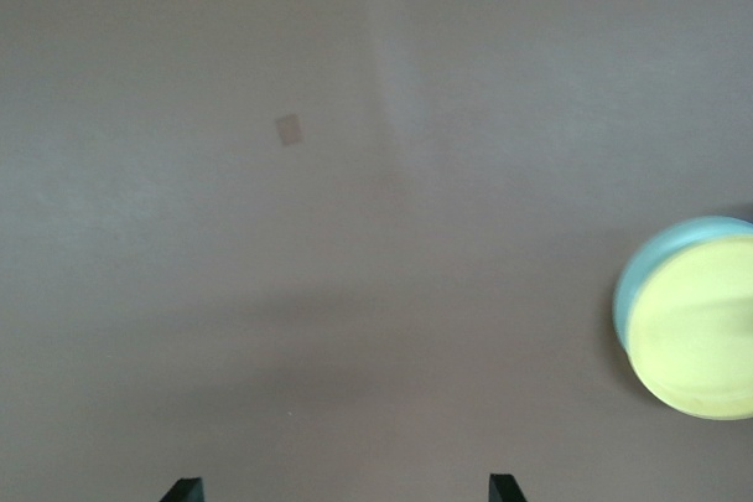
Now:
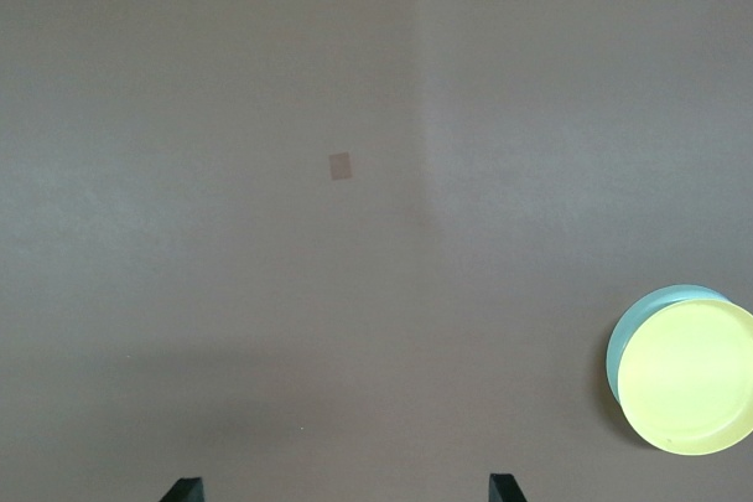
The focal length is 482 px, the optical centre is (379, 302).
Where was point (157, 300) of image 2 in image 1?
[125, 298]
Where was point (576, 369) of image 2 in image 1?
[581, 329]
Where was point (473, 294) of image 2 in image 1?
[454, 256]
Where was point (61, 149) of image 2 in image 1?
[3, 152]
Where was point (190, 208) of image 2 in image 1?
[140, 198]
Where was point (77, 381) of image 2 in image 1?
[65, 385]
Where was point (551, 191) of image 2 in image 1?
[534, 125]
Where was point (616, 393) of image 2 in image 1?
[629, 352]
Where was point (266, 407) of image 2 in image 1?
[250, 396]
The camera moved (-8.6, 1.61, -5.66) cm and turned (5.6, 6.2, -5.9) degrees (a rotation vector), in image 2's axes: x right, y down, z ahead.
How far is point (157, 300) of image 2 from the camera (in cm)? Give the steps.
In image 1: (125, 298)
Lens distortion: small
Corrected for the turn = (125, 298) rotated by (-5.6, -6.2, 5.9) degrees = (53, 316)
Disparity in x = 53 - 157 = -104 px
Pixels from centre = 53 - 379 = -326 px
Depth = (focal length * move right - pixels from centre * move ahead) / disparity = (482 * (-8.6) - (-326) * (-5.66)) / (-104) = (-4145.2 - 1845.16) / (-104) = -5990.36 / (-104) = 57.6 cm
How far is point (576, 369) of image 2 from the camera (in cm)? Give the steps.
In image 1: (581, 329)
Lens distortion: small
Corrected for the turn = (581, 329) rotated by (-5.6, -6.2, 5.9) degrees = (518, 392)
Disparity in x = 518 - 576 = -58 px
Pixels from centre = 518 - 379 = 139 px
Depth = (focal length * move right - pixels from centre * move ahead) / disparity = (482 * (-8.6) - 139 * (-5.66)) / (-58) = (-4145.2 - (-786.74)) / (-58) = -3358.46 / (-58) = 57.9 cm
